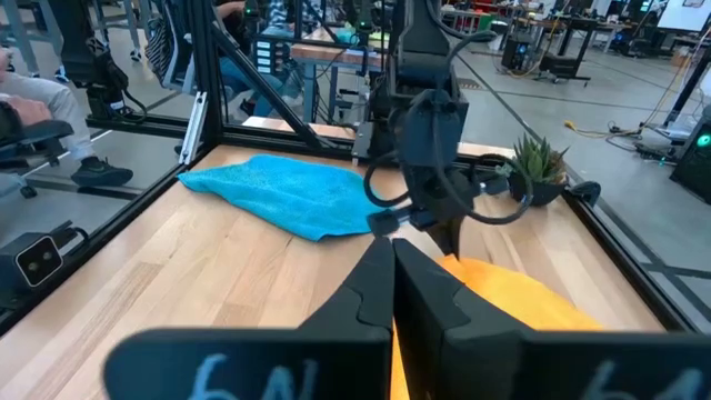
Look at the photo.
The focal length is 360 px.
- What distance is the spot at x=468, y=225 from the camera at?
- 0.596m
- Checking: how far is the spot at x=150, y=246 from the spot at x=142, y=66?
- 3.800m
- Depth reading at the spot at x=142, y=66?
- 3.524m
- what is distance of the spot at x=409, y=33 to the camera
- 0.439m
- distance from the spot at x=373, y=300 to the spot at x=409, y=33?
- 0.435m
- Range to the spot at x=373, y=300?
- 0.069m
